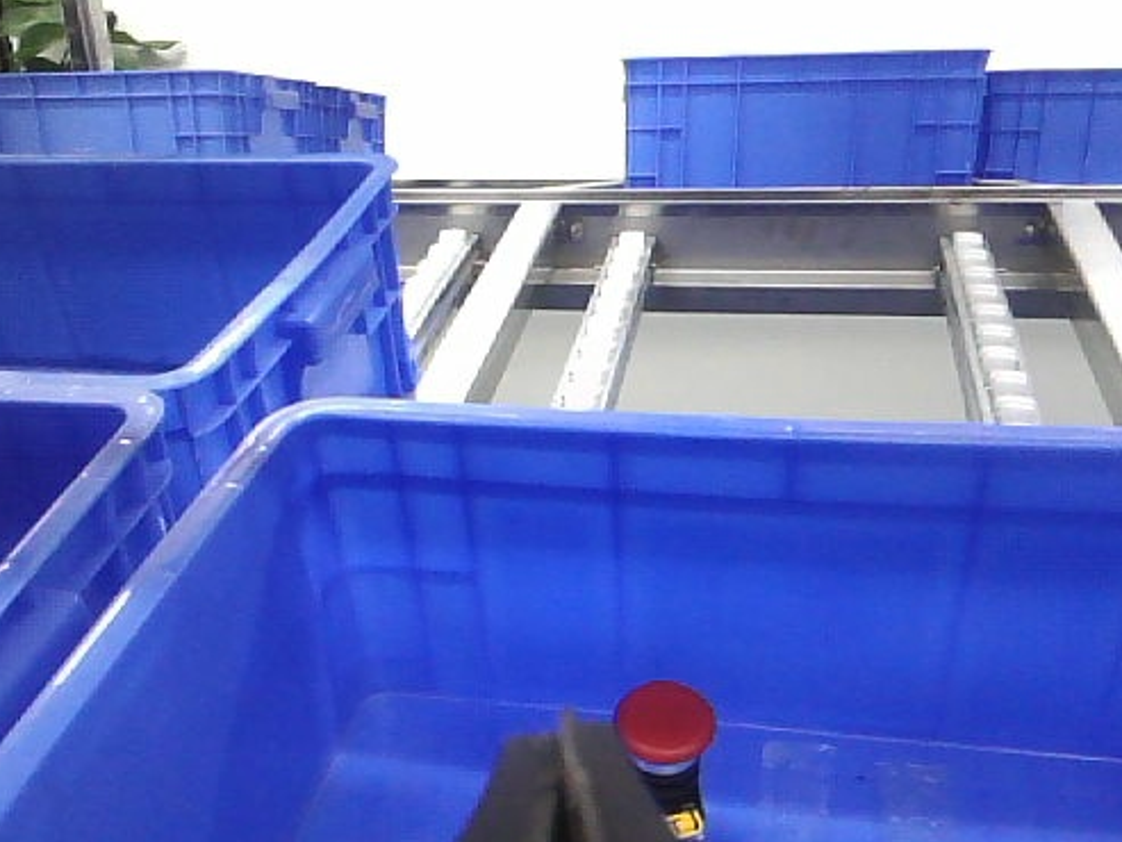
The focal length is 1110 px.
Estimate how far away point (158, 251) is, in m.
0.796
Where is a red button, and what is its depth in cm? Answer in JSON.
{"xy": [665, 717], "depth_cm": 41.9}
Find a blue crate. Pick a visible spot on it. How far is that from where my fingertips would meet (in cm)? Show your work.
Where the fingertips would meet: at (561, 814), depth: about 11.7 cm
Blue crate: at (827, 119), depth: about 131.0 cm
Forward = object depth - fingertip depth = 131.0 - 11.7 = 119.3 cm
Right of the fingertips: about 31.8 cm
Down from the fingertips: about -49.0 cm
Straight-line distance = sqrt(forward^2 + right^2 + down^2) = sqrt(119.3^2 + 31.8^2 + (-49.0)^2) = 132.8 cm
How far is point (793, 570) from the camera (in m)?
0.453
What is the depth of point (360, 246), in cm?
66.6
